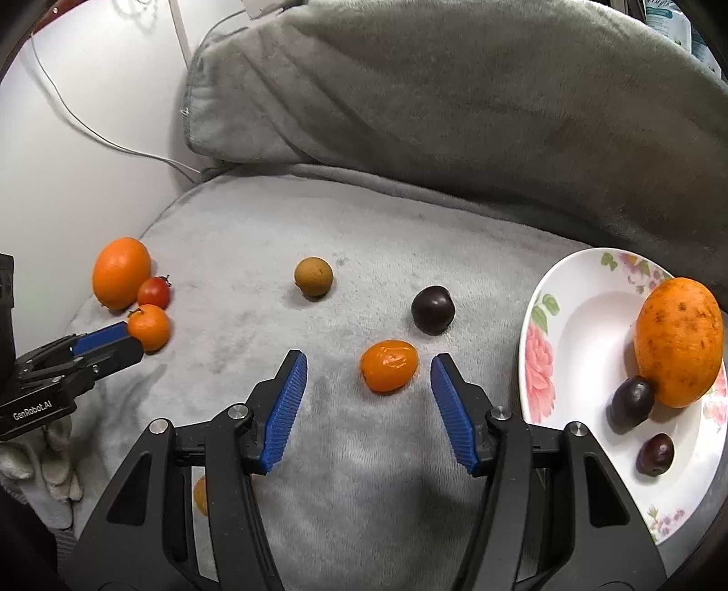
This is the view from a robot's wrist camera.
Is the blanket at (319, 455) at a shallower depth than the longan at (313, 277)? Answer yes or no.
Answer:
yes
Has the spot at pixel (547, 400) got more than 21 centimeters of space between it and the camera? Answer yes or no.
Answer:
no
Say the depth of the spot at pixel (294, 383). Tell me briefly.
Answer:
Estimated at 9.8 centimeters.
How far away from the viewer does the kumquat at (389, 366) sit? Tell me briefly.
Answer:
About 12.5 centimeters.
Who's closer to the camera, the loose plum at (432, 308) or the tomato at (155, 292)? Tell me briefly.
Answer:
The nearer one is the loose plum.
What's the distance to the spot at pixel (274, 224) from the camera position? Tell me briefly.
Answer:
The depth is 24.0 centimeters.
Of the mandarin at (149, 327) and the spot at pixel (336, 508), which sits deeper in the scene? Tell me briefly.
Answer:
The mandarin at (149, 327) is further away.
